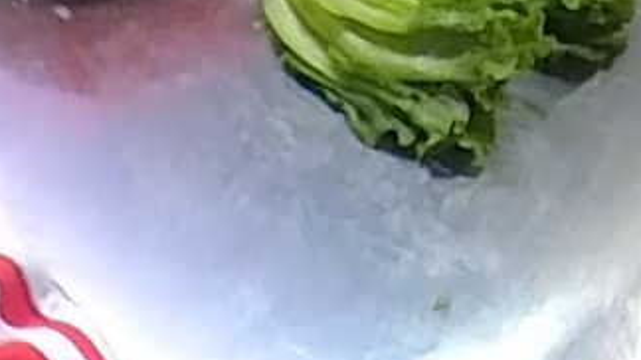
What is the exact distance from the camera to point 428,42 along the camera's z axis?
697 millimetres

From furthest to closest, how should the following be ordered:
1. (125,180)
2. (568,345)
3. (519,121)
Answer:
1. (519,121)
2. (125,180)
3. (568,345)

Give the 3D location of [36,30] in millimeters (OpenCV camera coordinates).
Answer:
(-192, -101, 790)

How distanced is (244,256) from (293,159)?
9.0cm

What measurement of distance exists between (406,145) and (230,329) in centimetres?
17.7

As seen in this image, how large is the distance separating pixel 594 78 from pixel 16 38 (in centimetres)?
38.9

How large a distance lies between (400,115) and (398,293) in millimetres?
132

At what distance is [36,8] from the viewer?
2.627ft

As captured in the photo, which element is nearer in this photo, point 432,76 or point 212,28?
point 432,76

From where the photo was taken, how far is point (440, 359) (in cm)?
57.6

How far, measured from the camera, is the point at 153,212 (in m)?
0.644

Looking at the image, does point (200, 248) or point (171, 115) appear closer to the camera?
point (200, 248)

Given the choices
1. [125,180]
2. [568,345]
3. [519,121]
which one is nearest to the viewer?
[568,345]

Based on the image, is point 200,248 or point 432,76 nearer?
point 200,248

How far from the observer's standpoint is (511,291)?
0.624 meters

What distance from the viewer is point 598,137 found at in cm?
75.1

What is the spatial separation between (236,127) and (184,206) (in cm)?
8.3

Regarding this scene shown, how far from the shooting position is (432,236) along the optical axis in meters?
0.646

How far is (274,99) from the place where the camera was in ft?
2.415

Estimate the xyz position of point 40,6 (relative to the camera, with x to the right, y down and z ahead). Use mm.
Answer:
(-192, -119, 803)

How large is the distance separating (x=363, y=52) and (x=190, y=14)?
0.458 feet

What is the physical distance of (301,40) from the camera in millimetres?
756

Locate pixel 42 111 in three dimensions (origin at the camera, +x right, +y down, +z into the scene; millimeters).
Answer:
(-174, -43, 729)
